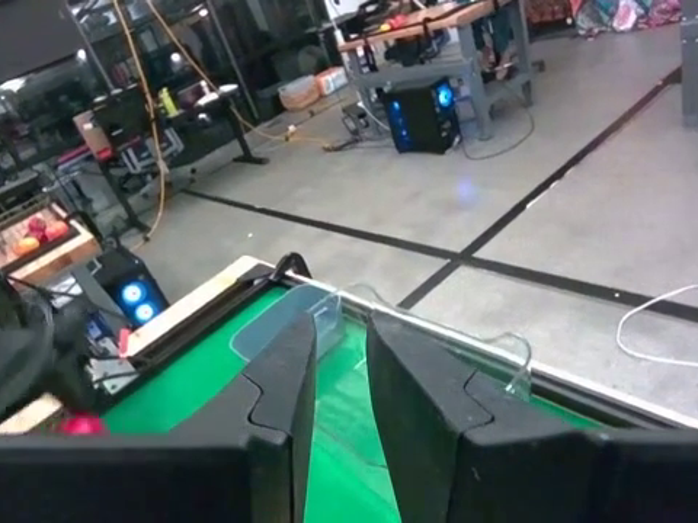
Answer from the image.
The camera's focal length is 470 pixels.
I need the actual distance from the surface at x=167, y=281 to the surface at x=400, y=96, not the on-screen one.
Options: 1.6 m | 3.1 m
1.6 m
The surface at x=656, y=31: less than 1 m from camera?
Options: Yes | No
No
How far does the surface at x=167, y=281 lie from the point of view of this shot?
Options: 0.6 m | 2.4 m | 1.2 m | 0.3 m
2.4 m
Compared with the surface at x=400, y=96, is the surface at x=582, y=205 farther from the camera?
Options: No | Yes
No
